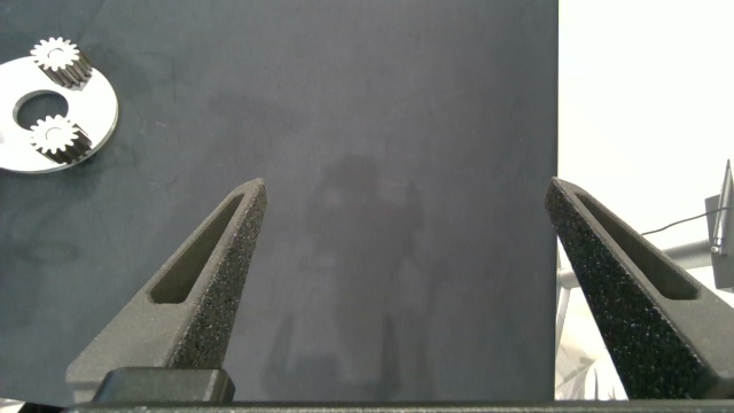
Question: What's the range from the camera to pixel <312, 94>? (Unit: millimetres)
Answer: Approximately 464 millimetres.

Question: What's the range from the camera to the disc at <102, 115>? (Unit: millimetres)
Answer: Approximately 392 millimetres.

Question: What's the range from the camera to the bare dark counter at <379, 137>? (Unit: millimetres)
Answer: Approximately 463 millimetres.

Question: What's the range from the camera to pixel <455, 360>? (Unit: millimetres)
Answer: Approximately 398 millimetres.

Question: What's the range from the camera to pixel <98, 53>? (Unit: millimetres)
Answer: Approximately 429 millimetres.

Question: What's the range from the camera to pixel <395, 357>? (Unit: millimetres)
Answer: Approximately 387 millimetres.

